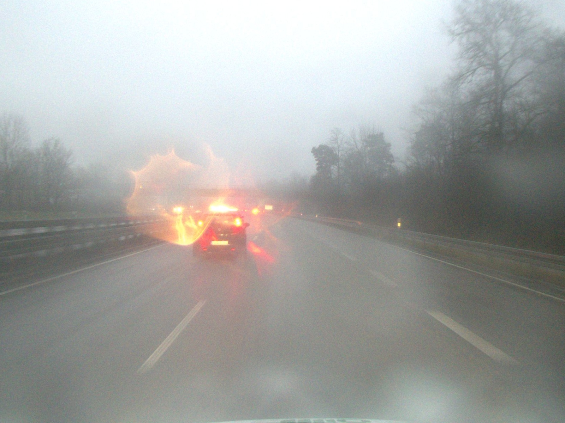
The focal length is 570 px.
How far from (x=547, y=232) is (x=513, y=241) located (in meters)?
3.29

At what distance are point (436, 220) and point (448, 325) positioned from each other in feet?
128

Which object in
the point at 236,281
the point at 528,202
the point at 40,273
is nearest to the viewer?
the point at 40,273

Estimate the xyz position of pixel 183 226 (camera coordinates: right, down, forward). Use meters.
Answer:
(-2.80, 0.40, 16.15)

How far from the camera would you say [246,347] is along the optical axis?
6.59m

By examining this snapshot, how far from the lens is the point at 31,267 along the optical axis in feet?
42.8

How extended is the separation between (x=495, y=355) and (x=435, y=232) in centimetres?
4089

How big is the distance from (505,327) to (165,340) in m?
4.66

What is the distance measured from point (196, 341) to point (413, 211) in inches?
992

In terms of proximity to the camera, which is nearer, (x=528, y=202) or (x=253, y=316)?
(x=253, y=316)

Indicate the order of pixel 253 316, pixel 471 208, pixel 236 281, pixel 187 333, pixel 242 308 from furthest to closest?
1. pixel 471 208
2. pixel 236 281
3. pixel 242 308
4. pixel 253 316
5. pixel 187 333

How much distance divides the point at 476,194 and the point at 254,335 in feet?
105

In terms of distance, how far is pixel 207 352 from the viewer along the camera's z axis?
20.5 ft

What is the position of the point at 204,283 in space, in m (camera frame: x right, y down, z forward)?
(-2.22, 1.95, 16.23)

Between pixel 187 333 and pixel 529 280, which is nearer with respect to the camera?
pixel 187 333

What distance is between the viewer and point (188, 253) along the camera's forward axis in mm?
16140

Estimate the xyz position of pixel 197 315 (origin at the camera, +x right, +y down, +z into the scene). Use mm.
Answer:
(-1224, 1439, 8296)

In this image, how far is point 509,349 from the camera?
256 inches

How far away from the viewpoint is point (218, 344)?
257 inches

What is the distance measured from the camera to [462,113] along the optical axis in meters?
39.5

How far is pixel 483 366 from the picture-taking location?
588 centimetres

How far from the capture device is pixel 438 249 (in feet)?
77.6
